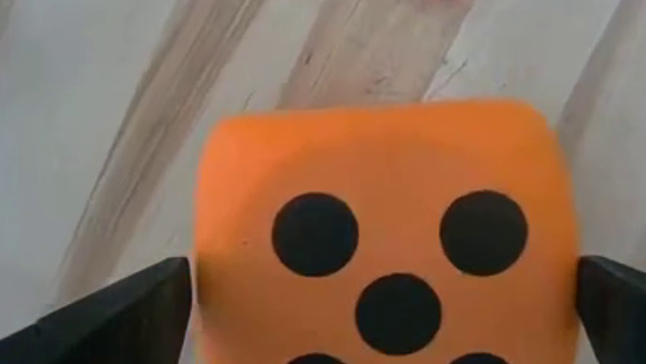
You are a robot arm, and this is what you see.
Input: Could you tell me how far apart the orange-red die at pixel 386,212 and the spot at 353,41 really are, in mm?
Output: Approximately 90 millimeters.
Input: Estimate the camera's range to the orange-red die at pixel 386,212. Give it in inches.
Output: About 4 inches from the camera.
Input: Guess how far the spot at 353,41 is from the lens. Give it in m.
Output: Around 0.18 meters.
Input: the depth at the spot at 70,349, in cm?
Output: 7 centimeters or so.
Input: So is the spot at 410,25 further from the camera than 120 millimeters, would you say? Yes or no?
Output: yes
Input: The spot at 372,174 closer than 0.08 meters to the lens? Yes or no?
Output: no
